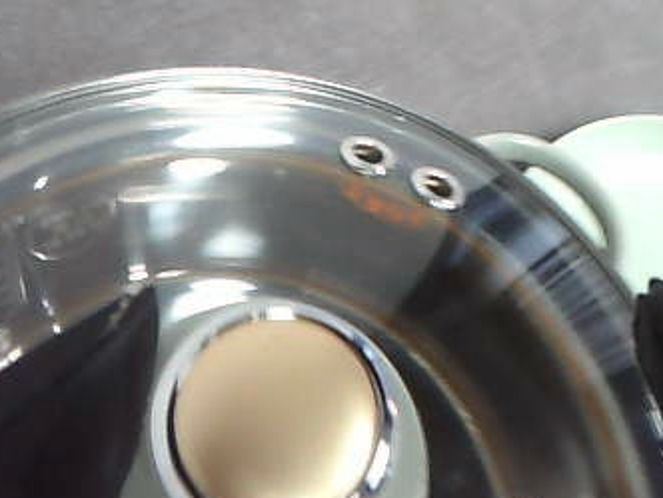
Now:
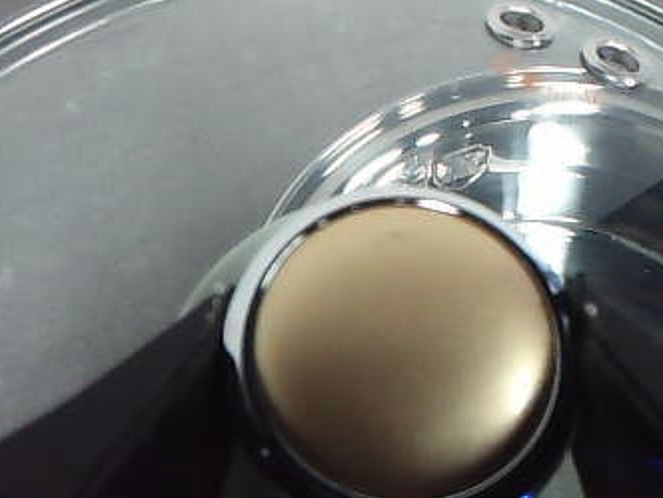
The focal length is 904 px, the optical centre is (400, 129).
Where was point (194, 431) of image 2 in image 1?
on the gripper
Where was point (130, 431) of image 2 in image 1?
on the gripper
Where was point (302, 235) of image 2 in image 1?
moved
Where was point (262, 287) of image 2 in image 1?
moved
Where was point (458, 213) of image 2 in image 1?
moved
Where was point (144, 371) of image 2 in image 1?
on the gripper
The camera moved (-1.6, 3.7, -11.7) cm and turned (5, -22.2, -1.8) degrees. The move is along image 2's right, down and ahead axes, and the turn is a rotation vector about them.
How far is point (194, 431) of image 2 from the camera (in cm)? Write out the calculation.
In image 1: it moves with the camera, so can't triangulate
Depth by eye ~ 10.2 cm
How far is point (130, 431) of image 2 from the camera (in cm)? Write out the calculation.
In image 1: it moves with the camera, so can't triangulate
Depth by eye ~ 8.8 cm
